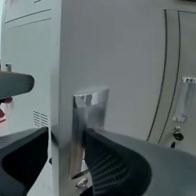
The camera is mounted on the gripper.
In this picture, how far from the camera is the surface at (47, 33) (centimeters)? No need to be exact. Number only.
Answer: 26
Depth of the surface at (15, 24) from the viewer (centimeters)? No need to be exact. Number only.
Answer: 27
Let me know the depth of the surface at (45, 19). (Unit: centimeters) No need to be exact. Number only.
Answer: 25
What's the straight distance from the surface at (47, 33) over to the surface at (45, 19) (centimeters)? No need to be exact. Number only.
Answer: 5
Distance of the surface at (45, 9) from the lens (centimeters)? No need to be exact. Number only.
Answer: 24
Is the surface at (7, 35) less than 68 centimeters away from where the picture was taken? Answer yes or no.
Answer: Yes
